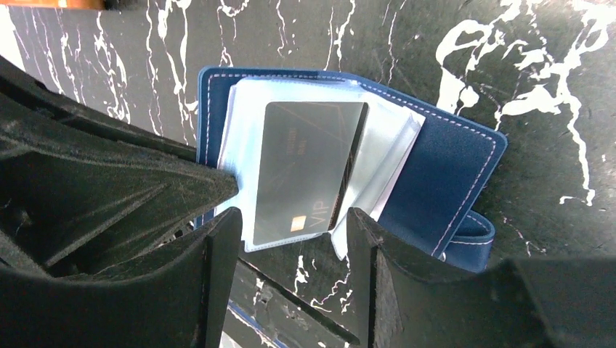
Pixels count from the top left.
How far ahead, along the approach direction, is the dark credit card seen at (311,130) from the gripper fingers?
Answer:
1.1 in
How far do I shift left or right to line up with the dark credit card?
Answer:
0.4 in to the right
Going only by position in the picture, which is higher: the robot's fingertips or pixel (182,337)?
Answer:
the robot's fingertips
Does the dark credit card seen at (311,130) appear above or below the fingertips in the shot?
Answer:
above
